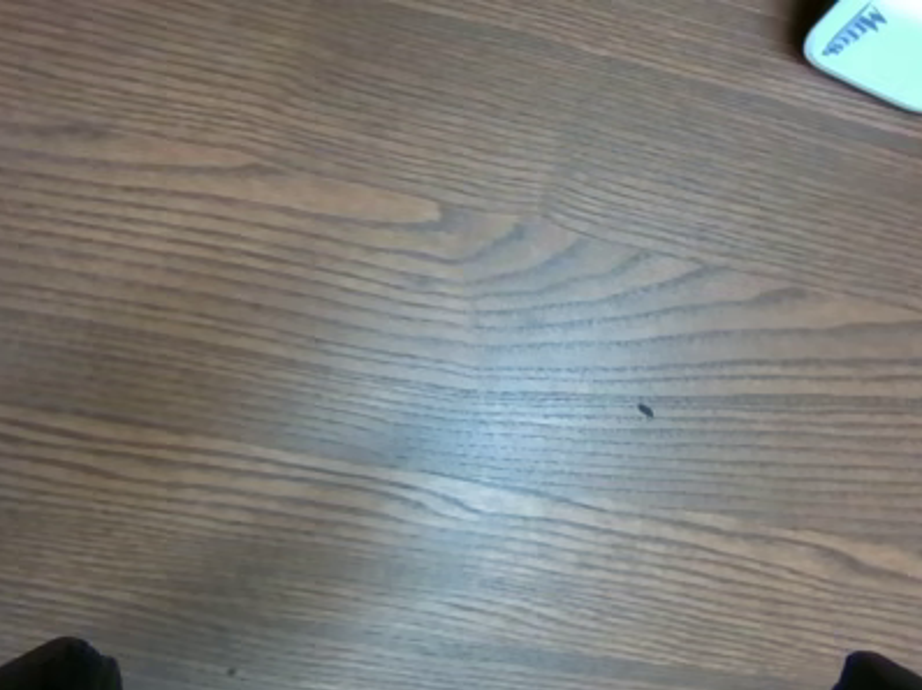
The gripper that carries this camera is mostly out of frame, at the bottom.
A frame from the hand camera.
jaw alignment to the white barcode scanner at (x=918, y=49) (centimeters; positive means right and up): (20.8, 7.4)
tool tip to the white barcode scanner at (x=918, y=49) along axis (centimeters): 31.3
